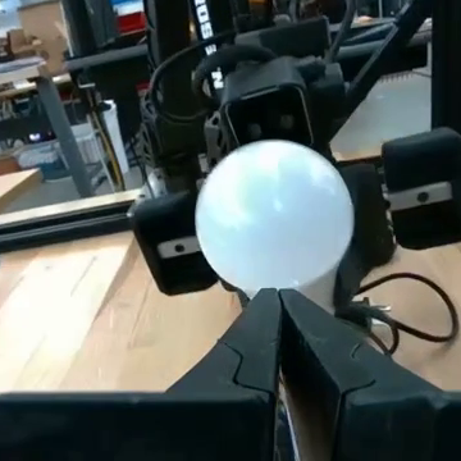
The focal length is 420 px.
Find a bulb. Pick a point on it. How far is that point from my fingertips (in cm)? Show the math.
Where the fingertips would meet: at (279, 306), depth ≈ 11.0 cm
Bulb: at (275, 206), depth ≈ 13.4 cm
Ahead = object depth − fingertip depth = 13.4 − 11.0 = 2.4 cm
Right of the fingertips ≈ 0.1 cm
Down from the fingertips ≈ -2.8 cm
Total distance = √(ahead² + right² + down²) = √(2.4² + 0.1² + (-2.8)²) = 3.7 cm
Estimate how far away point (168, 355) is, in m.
0.337
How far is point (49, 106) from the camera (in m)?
2.167
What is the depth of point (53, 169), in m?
2.470
